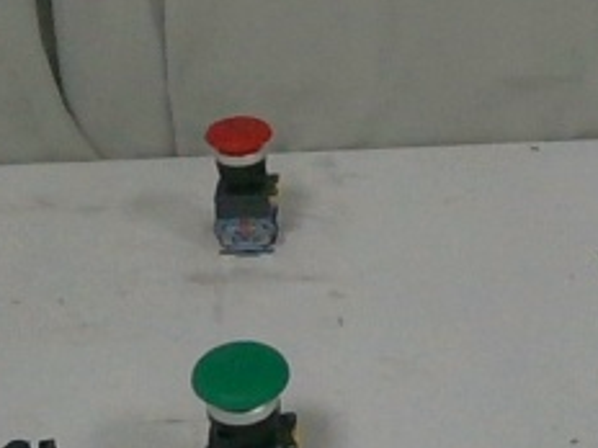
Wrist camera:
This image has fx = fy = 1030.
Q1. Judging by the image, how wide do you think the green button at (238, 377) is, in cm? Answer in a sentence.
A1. I'd estimate 3.6 cm.

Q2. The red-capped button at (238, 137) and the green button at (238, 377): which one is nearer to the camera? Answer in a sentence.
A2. The green button is nearer.

